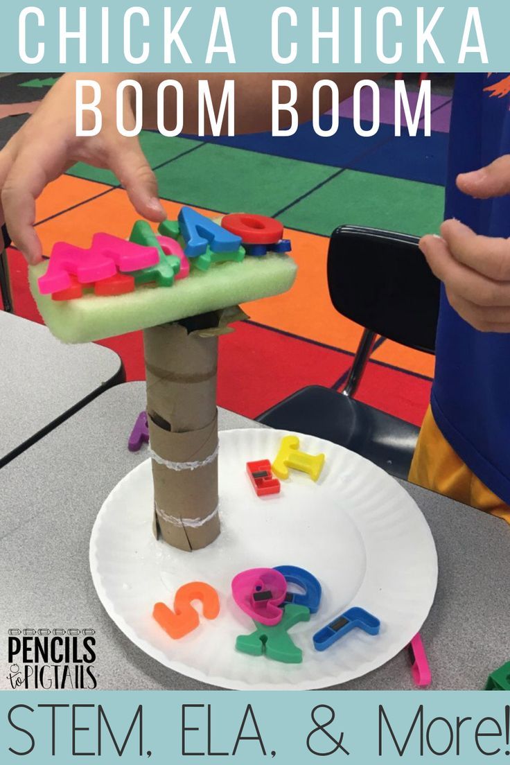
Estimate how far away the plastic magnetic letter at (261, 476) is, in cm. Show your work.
Edges: (256, 460), (271, 496)
Real span ≈ 3.8 cm
Span in pixels = sqrt((271 - 256)^2 + (496 - 460)^2) = 39 px
Focal length ≈ 710 px
Distance = focal length * real span / span in pixels = 710 * 3.8 / 39 = 69.2 cm
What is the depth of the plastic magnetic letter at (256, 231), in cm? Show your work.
Edges: (220, 225), (283, 231)
Real span ≈ 5.0 cm
Span in pixels = sqrt((283 - 220)^2 + (231 - 225)^2) = 63 px
Distance = focal length * real span / span in pixels = 710 * 5.0 / 63 = 56.3 cm
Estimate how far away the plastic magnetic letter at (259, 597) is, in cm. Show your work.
Edges: (263, 568), (263, 625)
Real span ≈ 4.7 cm
Span in pixels = 625 - 568 = 57 px
Distance = focal length * real span / span in pixels = 710 * 4.7 / 57 = 58.5 cm
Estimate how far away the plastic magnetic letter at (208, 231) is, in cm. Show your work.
Edges: (178, 215), (238, 251)
Real span ≈ 5.3 cm
Span in pixels = sqrt((238 - 178)^2 + (251 - 215)^2) = 70 px
Distance = focal length * real span / span in pixels = 710 * 5.3 / 70 = 53.8 cm
